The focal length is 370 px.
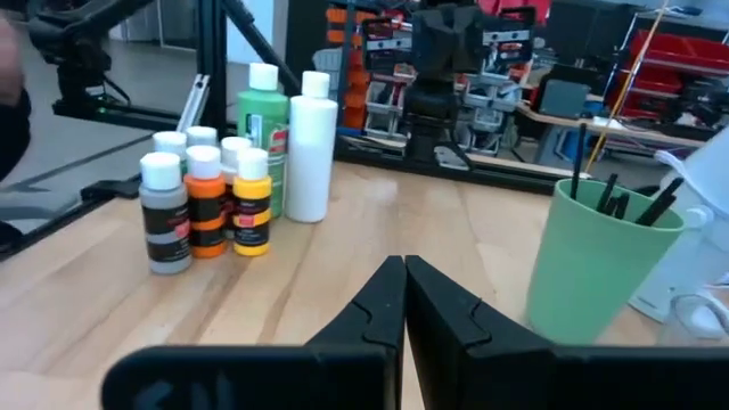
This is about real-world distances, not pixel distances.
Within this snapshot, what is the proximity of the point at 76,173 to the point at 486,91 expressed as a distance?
8.024 feet

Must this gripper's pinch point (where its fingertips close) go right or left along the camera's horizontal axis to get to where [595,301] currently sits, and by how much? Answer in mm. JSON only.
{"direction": "right", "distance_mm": 163}

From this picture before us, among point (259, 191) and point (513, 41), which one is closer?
point (259, 191)

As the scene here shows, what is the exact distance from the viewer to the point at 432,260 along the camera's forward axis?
39.5cm

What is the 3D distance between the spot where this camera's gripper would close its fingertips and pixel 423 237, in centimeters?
33.5

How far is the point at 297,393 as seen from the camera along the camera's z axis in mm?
36

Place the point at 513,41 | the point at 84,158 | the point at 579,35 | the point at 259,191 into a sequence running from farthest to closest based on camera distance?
the point at 579,35 → the point at 84,158 → the point at 513,41 → the point at 259,191

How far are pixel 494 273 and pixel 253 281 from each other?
243 mm

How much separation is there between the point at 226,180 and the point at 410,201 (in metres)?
0.27

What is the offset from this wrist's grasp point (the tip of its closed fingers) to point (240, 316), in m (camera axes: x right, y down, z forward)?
(-0.107, 0.065, 0.175)

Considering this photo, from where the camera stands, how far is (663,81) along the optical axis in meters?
3.50

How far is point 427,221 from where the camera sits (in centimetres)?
47.8

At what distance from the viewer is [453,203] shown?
0.54 m

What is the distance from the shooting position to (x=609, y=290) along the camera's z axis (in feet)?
0.89

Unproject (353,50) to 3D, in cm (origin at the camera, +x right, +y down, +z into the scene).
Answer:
(-7.9, -99.5, 235.1)

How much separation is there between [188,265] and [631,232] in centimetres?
34.2

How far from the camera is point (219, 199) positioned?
325 mm

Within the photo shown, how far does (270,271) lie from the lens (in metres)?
0.34

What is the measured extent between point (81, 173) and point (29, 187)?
272 millimetres

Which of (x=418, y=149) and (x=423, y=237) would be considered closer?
(x=423, y=237)

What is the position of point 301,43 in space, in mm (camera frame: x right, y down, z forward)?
(-590, -1488, 3365)

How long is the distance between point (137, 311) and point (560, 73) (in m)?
2.17

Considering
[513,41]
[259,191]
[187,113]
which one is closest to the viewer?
[259,191]

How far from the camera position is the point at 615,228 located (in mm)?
245

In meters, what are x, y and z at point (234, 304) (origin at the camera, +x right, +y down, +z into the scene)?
(-0.105, 0.078, 0.295)

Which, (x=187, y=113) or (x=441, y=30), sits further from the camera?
(x=187, y=113)

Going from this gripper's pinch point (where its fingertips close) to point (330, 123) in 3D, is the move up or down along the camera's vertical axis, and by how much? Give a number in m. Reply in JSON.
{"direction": "up", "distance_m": 0.106}
